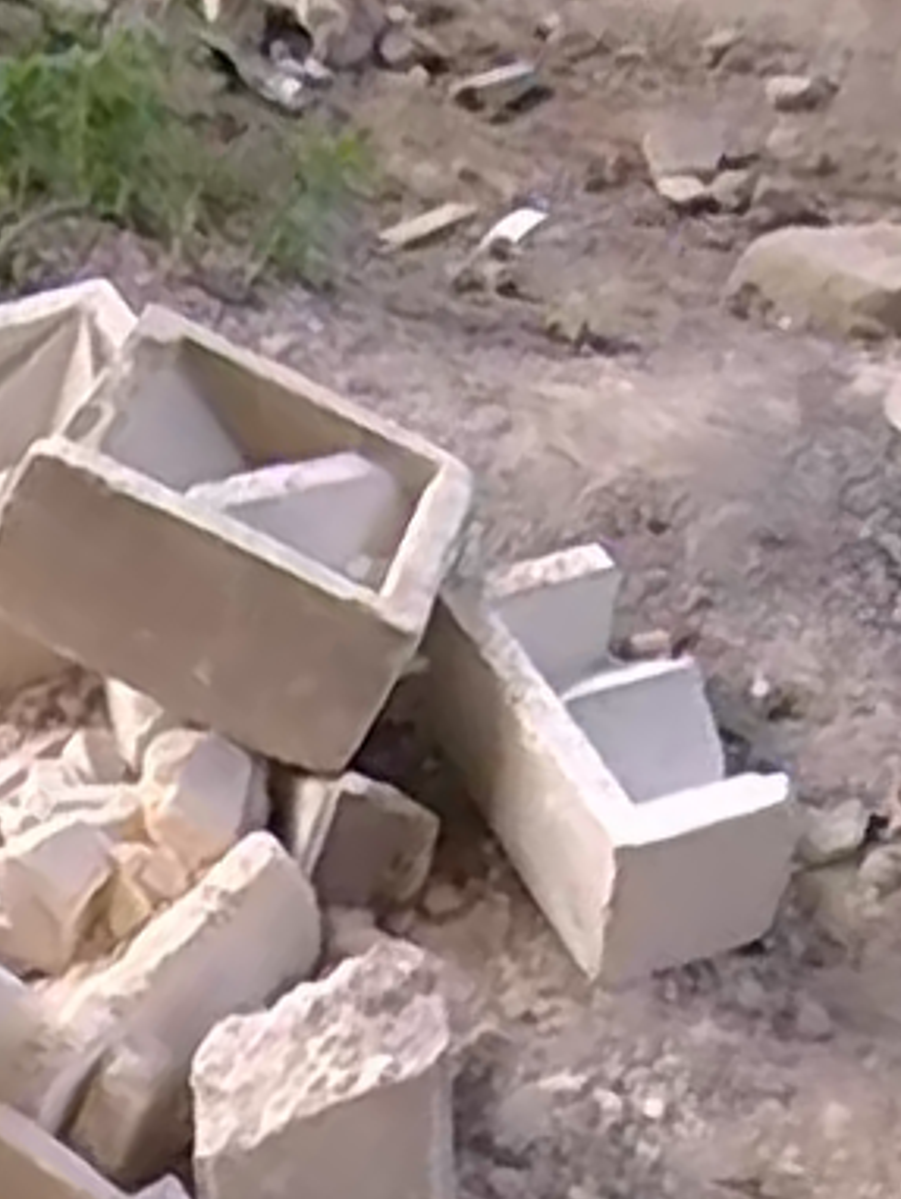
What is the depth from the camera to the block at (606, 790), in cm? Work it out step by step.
Opposite edges: (460, 571), (708, 958)
Physical size across the line of sight ≈ 23.1 cm
Size in pixels = √((708 − 460)² + (958 − 571)²) = 460 px
Focal length ≈ 1920 px
Distance from the camera = focal length × physical size ÷ size in pixels = 1920 × 23.1 ÷ 460 = 96.4 cm
